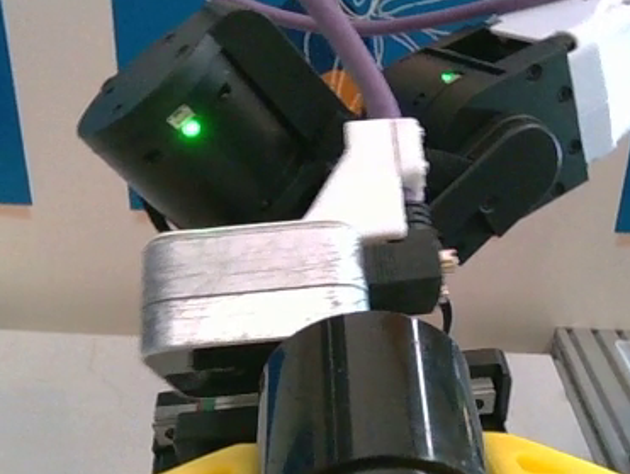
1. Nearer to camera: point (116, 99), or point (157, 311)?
Point (157, 311)
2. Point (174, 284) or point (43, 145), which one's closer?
Point (174, 284)
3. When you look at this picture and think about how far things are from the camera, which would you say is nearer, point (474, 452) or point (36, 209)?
Point (474, 452)
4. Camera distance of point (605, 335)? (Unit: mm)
755 millimetres
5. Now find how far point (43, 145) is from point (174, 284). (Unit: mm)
687 millimetres
